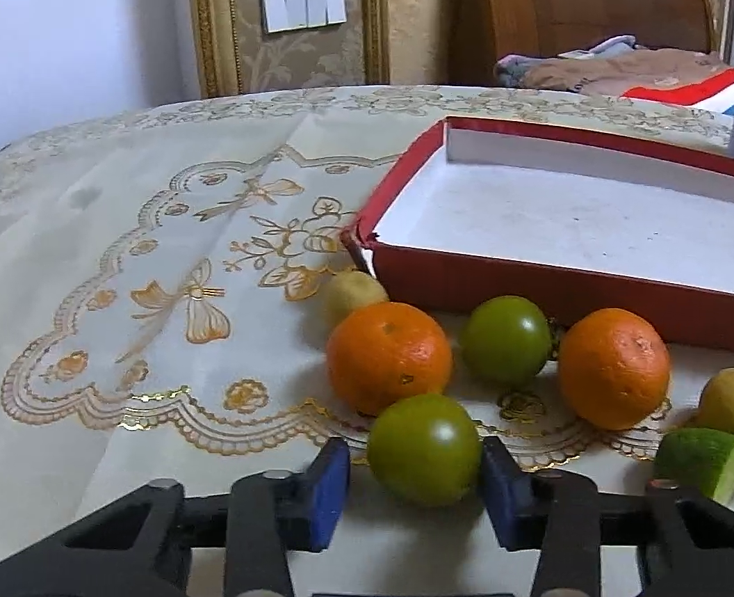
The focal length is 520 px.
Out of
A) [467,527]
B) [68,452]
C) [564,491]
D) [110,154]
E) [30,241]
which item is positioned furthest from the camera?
[110,154]

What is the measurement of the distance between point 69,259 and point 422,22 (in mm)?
1040

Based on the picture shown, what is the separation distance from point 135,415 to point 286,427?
0.06 metres

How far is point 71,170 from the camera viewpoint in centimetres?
44.9

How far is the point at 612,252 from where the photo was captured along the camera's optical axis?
0.27 metres

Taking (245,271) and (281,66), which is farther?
(281,66)

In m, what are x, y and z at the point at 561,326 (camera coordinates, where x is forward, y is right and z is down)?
(0.207, 0.081, 0.011)

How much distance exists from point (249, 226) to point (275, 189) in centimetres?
5.2

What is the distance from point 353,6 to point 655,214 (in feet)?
2.77

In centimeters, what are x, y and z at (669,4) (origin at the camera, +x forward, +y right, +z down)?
(156.9, 116.5, -119.8)

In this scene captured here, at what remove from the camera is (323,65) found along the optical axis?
948 millimetres

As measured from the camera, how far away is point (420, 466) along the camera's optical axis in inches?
5.15

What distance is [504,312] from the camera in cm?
18.5

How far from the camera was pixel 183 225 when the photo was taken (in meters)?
0.32

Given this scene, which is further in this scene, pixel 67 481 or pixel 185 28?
pixel 185 28

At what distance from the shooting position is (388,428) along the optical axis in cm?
13.8

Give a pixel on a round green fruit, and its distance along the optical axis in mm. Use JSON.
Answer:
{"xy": [424, 451], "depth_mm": 131}

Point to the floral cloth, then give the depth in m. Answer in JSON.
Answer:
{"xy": [106, 252], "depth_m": 0.301}

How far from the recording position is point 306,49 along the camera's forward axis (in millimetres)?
908
